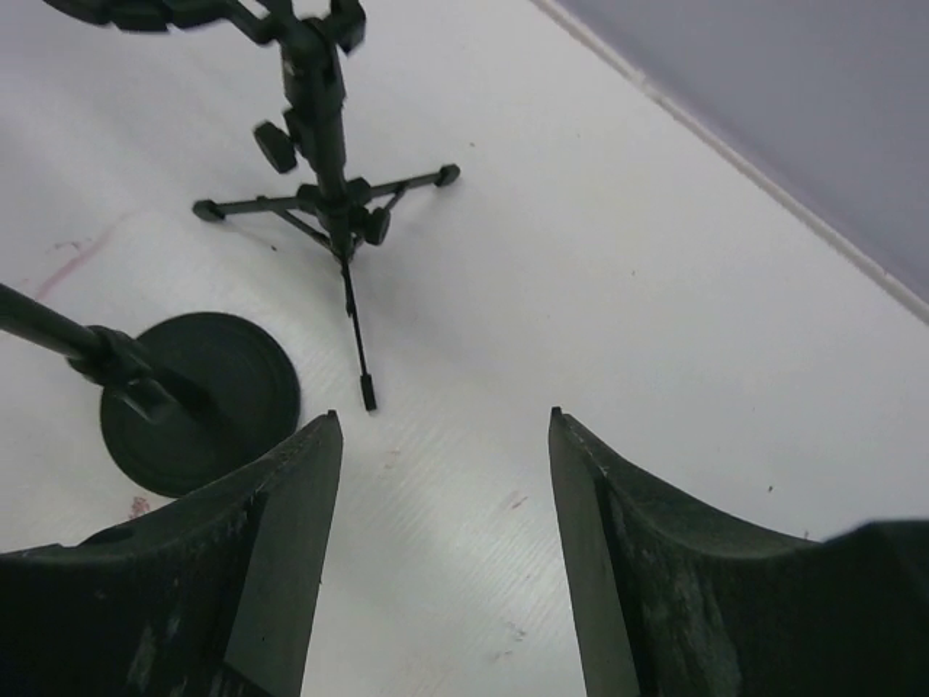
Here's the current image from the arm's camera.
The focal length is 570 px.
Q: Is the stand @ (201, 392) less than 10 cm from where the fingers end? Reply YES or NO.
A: NO
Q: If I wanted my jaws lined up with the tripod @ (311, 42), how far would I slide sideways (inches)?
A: left: 1.9 in
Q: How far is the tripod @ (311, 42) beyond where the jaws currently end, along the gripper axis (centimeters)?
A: roughly 13.1 cm
